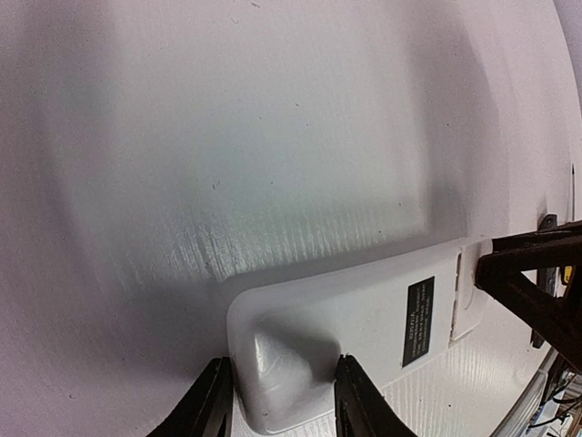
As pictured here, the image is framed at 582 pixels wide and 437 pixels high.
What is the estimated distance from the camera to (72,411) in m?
0.072

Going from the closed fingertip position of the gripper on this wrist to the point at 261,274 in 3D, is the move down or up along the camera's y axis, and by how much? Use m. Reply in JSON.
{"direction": "up", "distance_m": 0.033}

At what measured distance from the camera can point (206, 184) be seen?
0.090 meters

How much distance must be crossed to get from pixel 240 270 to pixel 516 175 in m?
0.214

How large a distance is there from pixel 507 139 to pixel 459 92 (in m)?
0.071

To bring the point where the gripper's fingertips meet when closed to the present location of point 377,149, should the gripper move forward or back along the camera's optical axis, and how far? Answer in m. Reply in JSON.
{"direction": "forward", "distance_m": 0.025}

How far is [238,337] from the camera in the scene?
0.082 m

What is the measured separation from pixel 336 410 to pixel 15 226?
11.6 centimetres

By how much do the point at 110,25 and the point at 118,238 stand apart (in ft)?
0.211

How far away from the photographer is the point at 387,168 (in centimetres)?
12.2

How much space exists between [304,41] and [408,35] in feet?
0.208

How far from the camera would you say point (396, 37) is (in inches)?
4.78

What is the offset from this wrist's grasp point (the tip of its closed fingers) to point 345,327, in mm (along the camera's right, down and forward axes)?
(20, -16, 1)

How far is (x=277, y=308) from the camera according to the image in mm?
84

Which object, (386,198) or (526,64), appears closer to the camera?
(386,198)

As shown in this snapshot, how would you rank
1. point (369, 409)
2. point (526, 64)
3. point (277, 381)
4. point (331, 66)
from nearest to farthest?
point (369, 409), point (277, 381), point (331, 66), point (526, 64)

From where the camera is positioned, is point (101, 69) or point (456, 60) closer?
point (101, 69)

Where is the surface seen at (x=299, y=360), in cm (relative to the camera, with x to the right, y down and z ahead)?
(0.5, 4.5, 8.7)

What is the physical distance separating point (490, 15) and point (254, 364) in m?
0.275

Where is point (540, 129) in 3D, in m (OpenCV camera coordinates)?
(0.243, -0.078, 0.214)

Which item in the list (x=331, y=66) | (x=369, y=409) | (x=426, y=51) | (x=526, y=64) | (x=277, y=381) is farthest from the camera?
(x=526, y=64)

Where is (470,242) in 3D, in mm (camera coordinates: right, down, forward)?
(90, 14, 130)

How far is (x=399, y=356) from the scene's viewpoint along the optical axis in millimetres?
109

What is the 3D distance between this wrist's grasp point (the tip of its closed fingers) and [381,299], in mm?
42

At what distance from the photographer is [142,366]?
0.274ft

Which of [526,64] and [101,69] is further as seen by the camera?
[526,64]

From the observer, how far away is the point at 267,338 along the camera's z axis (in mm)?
82
